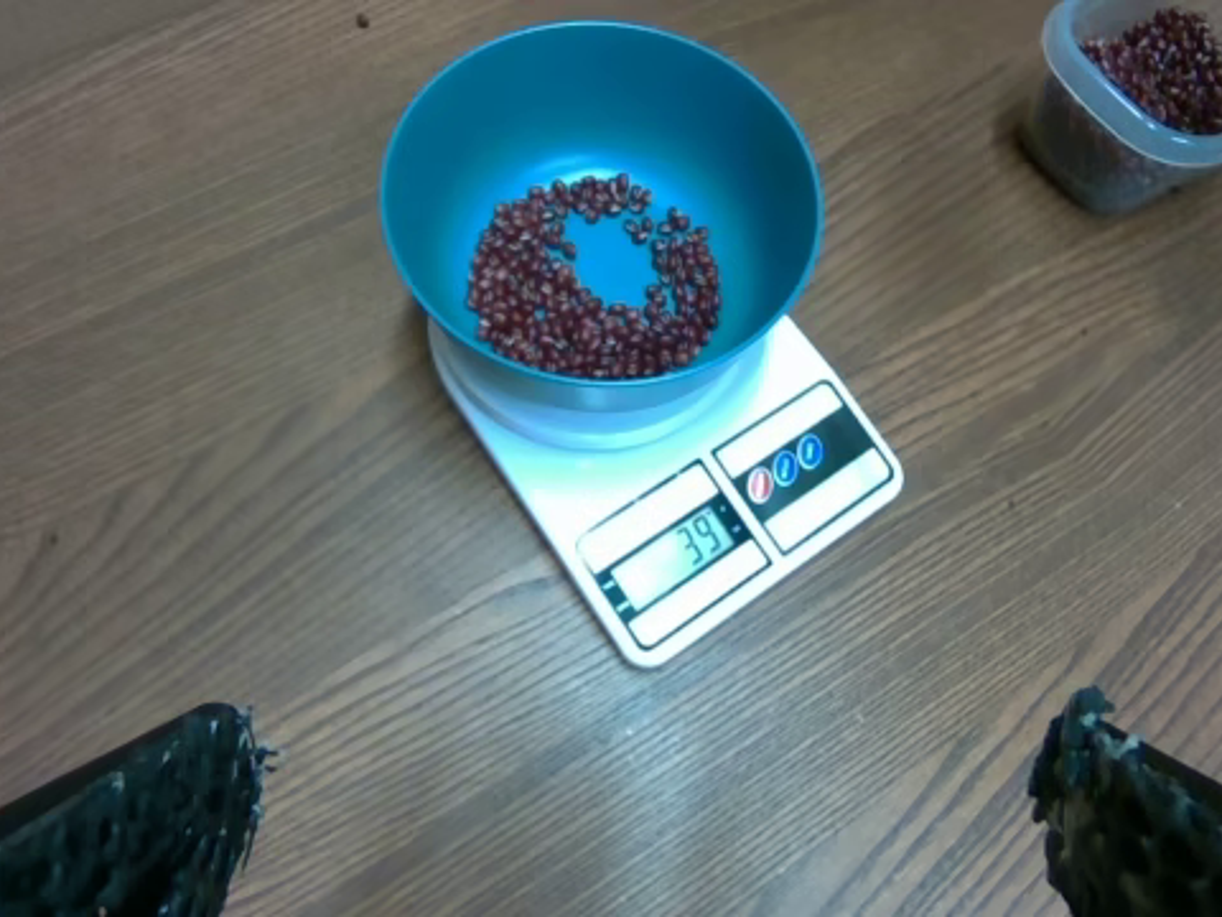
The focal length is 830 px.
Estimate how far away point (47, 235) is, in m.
0.396
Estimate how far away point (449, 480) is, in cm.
37.1
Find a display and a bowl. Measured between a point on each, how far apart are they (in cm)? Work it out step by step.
Display: at (693, 543), depth ≈ 35.2 cm
Bowl: at (581, 100), depth ≈ 36.1 cm
Offset across the image ≈ 19.9 cm
Depth offset = 36.1 - 35.2 = 0.9 cm
Straight-line distance = √(offset across the image² + depth offset²) = √(19.9² + 0.9²) = 19.9 cm
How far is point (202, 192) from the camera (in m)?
0.413
